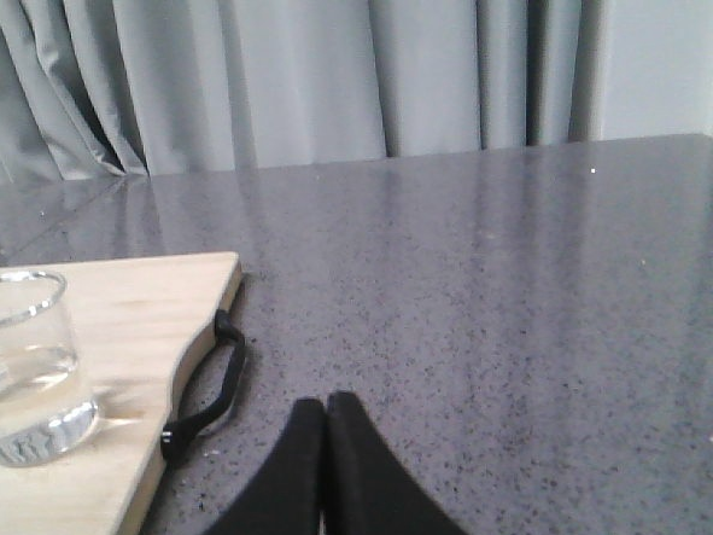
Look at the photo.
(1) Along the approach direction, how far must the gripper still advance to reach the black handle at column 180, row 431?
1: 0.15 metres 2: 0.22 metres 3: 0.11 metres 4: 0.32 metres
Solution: 3: 0.11 metres
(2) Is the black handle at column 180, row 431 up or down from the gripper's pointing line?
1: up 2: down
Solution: 2: down
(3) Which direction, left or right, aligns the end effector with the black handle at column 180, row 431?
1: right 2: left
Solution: 2: left
